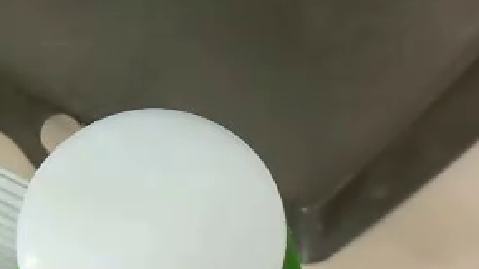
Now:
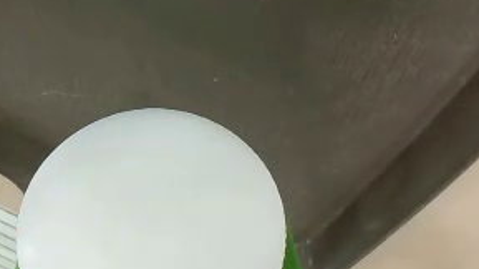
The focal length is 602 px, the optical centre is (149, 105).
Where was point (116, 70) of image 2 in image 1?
[125, 18]
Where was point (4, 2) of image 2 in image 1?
out of view
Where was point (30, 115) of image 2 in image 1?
[30, 67]
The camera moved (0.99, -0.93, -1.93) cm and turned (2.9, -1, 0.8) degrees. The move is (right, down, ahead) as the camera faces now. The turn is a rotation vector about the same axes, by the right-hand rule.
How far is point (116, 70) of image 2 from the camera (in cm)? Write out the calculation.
Same point in image 1: (125, 18)
Lens distortion: small
With the camera's turn undone = (125, 18) rotated by (-2.9, 1, -0.8) degrees = (135, 49)
Shift in y = 49 - 70 = -21 px
Pixels from centre = 49 - 105 = -56 px
Depth = (focal length * move down - pixels from centre * move ahead) / shift = (602 * (-0.93) - (-56) * (-1.93)) / (-21) = (-559.86 - 108.08) / (-21) = -667.94 / (-21) = 31.8 cm
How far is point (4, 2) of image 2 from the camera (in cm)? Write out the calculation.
Same point in image 1: out of view, so can't triangulate
Depth by eye ~ 30.1 cm
